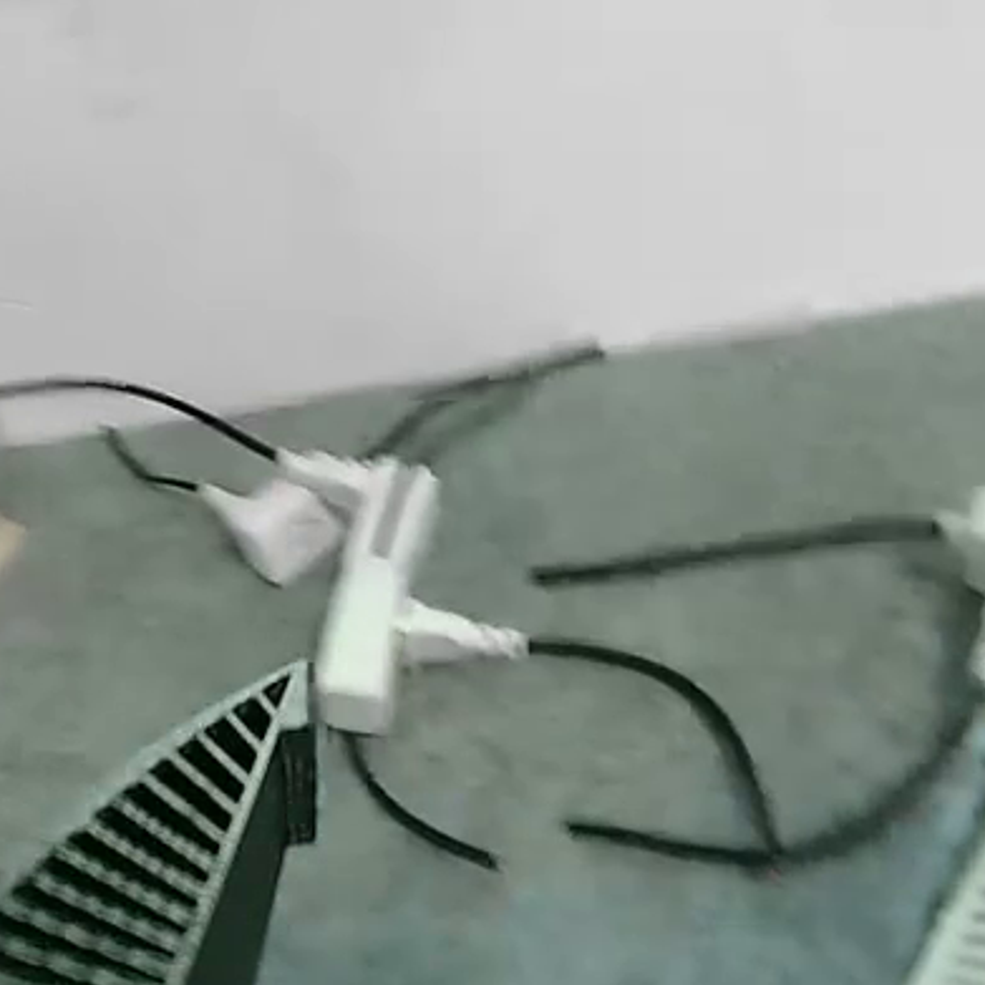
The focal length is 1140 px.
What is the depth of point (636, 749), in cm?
32.6
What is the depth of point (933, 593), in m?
0.335
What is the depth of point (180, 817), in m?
0.103
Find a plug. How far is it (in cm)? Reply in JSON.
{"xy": [280, 527], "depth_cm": 42.6}
